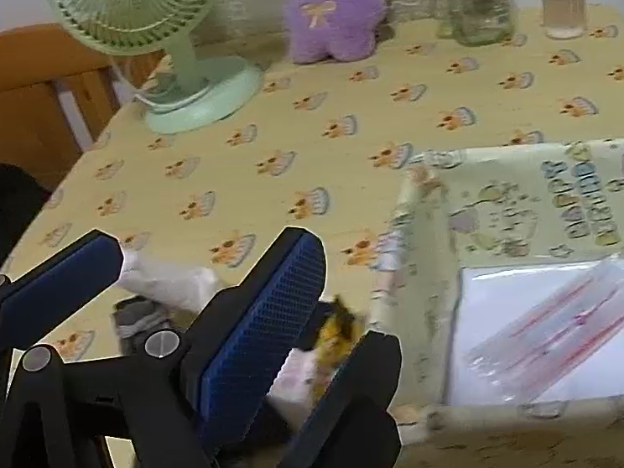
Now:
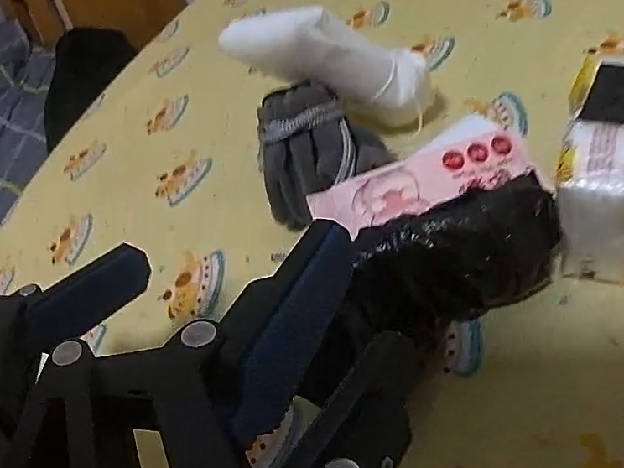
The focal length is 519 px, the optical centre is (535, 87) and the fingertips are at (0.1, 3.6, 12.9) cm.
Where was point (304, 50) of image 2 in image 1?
[130, 283]
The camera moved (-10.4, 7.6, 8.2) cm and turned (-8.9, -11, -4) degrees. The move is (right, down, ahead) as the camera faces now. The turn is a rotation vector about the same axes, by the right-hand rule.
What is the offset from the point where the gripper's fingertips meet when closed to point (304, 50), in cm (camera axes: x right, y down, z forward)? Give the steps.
Match in image 1: (130, 283)
Lens distortion: too large to triangulate
Depth by eye ≈ 19.4 cm
Right of the camera ≈ -9.3 cm
Down from the camera ≈ -1.5 cm
Offset = (right, down, depth) − fingertips = (-9.3, -1.5, 19.4) − (0.1, 3.6, 12.9) = (-9.4, -5.1, 6.5) cm
Between the fingers? no
